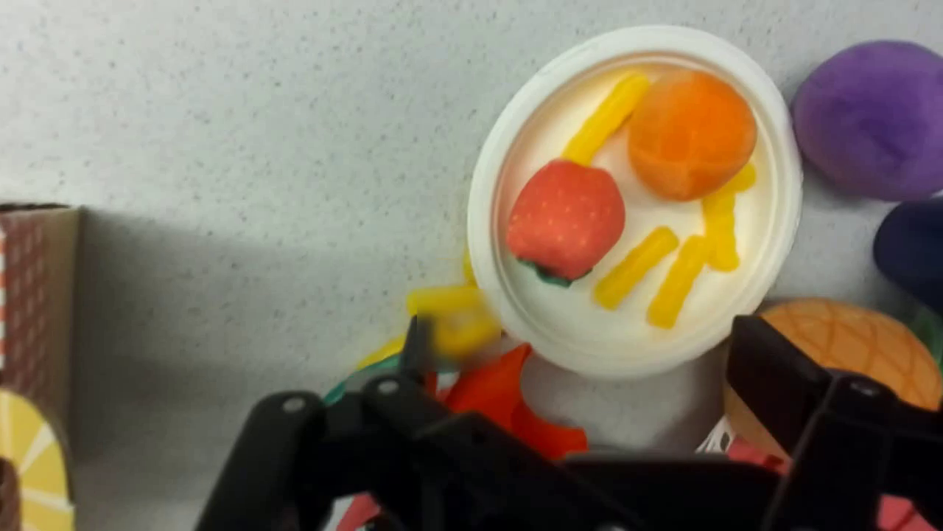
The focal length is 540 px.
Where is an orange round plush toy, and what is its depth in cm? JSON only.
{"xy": [692, 136], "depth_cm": 22.8}
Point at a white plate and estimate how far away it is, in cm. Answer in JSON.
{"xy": [483, 207], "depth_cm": 25.5}
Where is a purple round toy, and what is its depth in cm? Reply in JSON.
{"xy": [870, 122], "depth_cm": 23.2}
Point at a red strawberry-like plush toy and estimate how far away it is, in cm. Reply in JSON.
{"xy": [568, 214], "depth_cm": 22.9}
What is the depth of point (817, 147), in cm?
25.6
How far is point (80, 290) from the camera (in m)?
0.25
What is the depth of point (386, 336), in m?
0.28
